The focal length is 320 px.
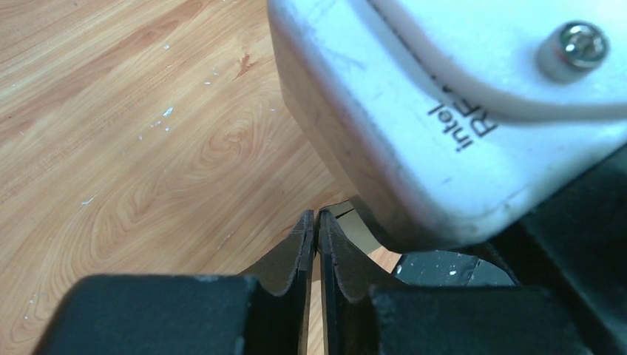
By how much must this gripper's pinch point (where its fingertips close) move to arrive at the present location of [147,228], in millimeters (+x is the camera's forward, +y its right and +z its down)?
(58, -111, 14)

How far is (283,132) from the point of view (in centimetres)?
25.9

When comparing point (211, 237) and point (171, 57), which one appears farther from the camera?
point (171, 57)

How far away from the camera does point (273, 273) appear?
0.260ft

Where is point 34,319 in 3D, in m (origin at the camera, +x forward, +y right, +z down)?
(0.177, -0.159, 0.078)

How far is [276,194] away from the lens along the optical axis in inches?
9.61

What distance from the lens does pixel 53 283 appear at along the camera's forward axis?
0.18 m

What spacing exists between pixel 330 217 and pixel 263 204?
0.374ft

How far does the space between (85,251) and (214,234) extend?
76mm

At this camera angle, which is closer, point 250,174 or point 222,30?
point 250,174

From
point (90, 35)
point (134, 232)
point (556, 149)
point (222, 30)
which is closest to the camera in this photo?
point (556, 149)

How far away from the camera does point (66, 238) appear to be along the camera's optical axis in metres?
0.19

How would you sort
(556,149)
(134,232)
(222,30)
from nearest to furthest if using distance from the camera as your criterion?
(556,149) → (134,232) → (222,30)

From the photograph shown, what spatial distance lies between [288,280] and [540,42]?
2.50 inches

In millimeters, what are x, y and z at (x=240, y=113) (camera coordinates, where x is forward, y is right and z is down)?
(250, -61, -53)

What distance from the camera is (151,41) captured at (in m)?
0.24

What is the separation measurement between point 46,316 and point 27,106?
130 millimetres

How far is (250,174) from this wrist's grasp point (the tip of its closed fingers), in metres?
0.11

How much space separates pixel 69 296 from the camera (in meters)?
0.03

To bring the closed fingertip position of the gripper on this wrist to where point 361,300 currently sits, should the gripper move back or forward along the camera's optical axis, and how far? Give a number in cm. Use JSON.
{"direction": "back", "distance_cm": 10.9}

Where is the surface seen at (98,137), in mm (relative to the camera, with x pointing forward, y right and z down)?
(211, -147, -29)

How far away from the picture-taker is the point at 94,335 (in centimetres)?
3.0

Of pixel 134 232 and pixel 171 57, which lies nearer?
pixel 134 232

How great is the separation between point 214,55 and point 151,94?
0.06 meters

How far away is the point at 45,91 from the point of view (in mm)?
206

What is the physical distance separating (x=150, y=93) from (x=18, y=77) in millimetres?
76

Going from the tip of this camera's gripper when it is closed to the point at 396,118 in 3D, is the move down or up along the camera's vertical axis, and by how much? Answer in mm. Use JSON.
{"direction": "up", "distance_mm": 24}
